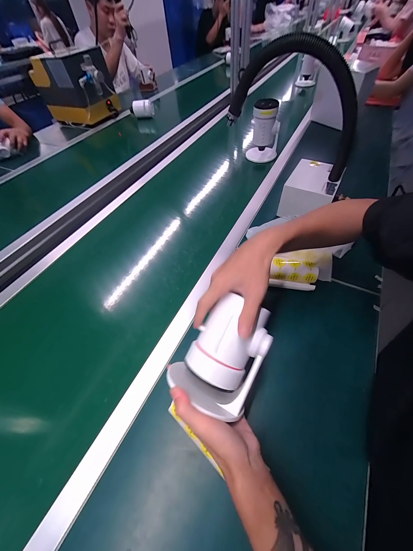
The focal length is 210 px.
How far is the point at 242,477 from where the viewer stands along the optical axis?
22.6cm

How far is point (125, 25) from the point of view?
1.270 m

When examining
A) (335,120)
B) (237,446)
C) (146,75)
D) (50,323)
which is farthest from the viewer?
(146,75)

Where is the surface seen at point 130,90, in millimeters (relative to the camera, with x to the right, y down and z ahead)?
(-631, -1528, 1766)

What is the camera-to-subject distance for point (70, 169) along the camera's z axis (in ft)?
4.270

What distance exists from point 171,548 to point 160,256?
0.534m

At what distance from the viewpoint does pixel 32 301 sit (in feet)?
2.540

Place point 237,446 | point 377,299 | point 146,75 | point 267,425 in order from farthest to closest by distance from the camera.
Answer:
point 146,75 → point 377,299 → point 267,425 → point 237,446

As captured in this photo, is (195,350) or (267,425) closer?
(195,350)

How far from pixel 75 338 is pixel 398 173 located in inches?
74.44

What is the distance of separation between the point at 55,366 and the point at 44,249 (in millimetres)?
431

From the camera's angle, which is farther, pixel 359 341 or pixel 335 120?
pixel 335 120

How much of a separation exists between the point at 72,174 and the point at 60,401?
4.118 ft

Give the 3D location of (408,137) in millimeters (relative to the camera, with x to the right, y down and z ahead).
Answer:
(1046, -712, 1104)

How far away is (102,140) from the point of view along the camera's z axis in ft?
4.294

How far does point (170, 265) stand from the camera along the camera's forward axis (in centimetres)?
57.0

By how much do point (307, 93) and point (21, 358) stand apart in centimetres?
203.3

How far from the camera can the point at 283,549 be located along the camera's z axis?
0.683 ft

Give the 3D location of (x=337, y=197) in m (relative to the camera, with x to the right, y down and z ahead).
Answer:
(0.331, -0.199, 0.541)

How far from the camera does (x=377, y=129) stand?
103.7 cm

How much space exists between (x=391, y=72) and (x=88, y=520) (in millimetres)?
1876

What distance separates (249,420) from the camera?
0.412 metres

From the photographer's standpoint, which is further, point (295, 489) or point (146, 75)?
point (146, 75)
